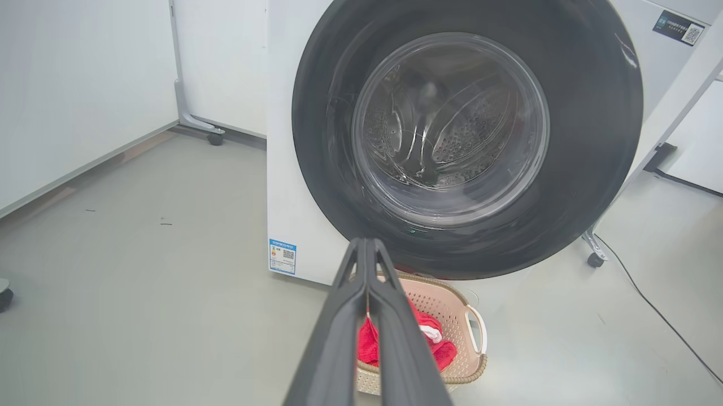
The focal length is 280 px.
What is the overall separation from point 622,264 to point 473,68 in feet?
3.482

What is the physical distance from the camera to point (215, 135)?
3.247ft

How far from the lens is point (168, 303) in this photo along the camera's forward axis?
0.534m

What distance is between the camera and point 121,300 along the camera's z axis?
0.510 m

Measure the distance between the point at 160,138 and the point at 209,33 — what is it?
0.386 metres

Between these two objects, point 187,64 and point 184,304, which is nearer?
point 184,304

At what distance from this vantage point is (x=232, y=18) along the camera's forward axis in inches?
30.93

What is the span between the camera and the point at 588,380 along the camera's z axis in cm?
59.5

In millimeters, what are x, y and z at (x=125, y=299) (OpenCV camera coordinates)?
(-447, 197, 514)

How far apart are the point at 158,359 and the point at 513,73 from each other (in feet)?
2.263

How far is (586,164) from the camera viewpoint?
317 millimetres

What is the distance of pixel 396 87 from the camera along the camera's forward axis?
0.370 metres

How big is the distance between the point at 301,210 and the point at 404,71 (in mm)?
299

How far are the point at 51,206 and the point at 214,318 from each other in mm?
483

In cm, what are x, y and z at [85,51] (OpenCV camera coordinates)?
(-65.8, -34.8, 62.7)

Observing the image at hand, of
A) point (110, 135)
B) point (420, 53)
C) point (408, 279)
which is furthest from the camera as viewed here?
point (110, 135)

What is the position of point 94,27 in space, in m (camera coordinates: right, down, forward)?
(-0.635, -0.404, 0.625)

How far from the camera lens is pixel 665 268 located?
3.242ft

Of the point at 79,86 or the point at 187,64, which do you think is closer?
the point at 79,86

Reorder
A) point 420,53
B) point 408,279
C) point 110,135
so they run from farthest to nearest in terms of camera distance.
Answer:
point 110,135, point 408,279, point 420,53

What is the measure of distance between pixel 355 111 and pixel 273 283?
451 millimetres

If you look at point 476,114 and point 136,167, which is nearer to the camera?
point 476,114

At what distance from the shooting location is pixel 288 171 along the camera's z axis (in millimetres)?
469
